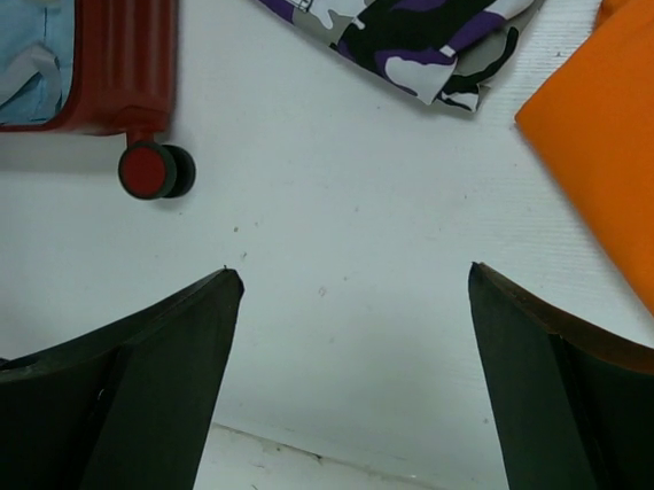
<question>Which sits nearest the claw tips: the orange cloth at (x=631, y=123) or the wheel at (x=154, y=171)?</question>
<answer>the orange cloth</answer>
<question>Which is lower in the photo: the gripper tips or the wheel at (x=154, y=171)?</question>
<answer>the gripper tips</answer>
